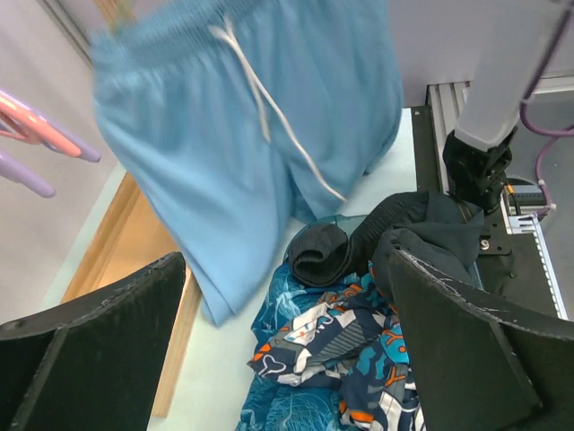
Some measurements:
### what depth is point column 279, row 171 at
Depth: 55.4 centimeters.

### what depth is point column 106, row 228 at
Depth: 69.3 centimeters.

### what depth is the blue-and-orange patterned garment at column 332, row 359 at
Depth: 37.7 centimeters.

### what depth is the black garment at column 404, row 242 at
Depth: 37.4 centimeters.

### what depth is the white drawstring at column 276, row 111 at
Depth: 49.8 centimeters.

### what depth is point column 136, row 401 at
Depth: 10.2 centimeters.

